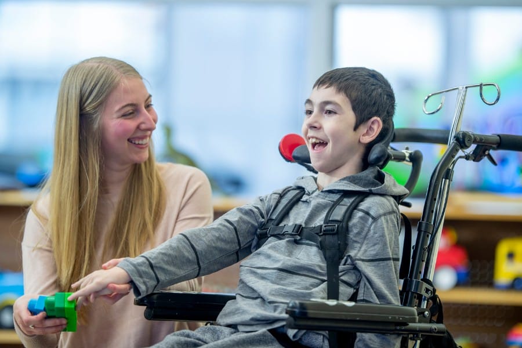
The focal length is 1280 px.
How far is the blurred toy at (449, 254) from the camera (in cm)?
580.1
